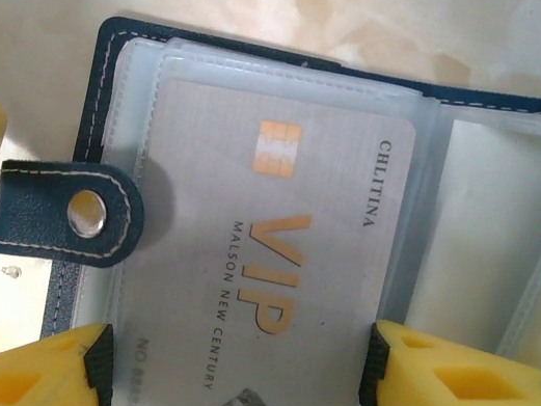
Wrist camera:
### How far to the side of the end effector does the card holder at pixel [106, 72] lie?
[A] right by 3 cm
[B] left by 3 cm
[B]

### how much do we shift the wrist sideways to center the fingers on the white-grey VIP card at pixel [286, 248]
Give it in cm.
Right by 1 cm

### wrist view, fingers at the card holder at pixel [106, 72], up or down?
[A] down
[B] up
[B]

